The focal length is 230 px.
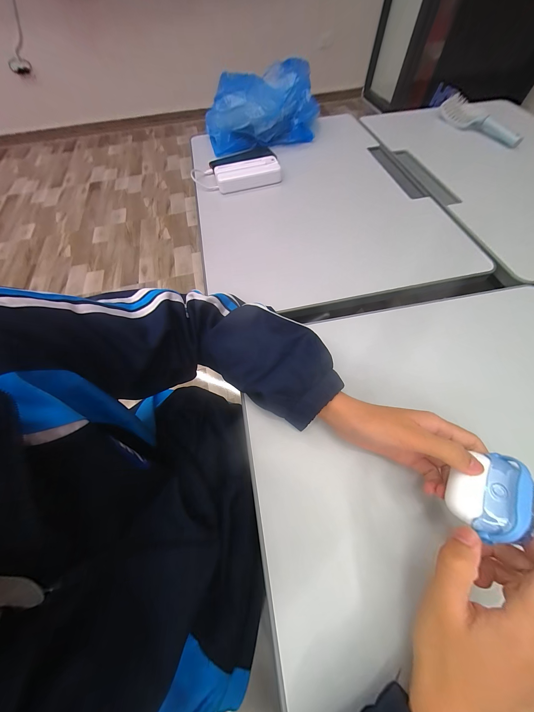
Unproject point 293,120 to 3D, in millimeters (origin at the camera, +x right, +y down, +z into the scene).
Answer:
(65, -581, 567)

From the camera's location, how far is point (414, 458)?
23.6cm

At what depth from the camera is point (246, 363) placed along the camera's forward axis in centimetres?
27.2

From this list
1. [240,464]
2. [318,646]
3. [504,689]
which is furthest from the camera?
[240,464]

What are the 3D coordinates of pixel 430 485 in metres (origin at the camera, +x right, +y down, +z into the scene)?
(0.155, 0.123, 0.219)

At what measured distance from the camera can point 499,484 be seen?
0.182 meters

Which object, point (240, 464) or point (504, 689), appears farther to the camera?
point (240, 464)

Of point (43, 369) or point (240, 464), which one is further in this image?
point (240, 464)

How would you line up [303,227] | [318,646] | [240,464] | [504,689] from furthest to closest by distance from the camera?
[303,227], [240,464], [318,646], [504,689]

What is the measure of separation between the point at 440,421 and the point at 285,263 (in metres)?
0.662

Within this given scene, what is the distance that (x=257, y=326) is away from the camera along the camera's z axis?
0.280m

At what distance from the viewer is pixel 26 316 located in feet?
0.544

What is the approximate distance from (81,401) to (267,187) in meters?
0.560

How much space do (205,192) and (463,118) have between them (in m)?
0.758

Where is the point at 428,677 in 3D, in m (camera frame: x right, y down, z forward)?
(0.108, 0.216, 0.154)

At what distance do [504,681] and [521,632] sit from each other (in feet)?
0.104

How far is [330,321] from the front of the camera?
35.7cm

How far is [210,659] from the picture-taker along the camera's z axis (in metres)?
0.285

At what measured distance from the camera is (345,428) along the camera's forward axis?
0.234 m

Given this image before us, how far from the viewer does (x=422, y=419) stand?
213 mm

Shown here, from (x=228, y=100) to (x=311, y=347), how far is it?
0.601m

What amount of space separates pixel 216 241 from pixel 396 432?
2.291 feet
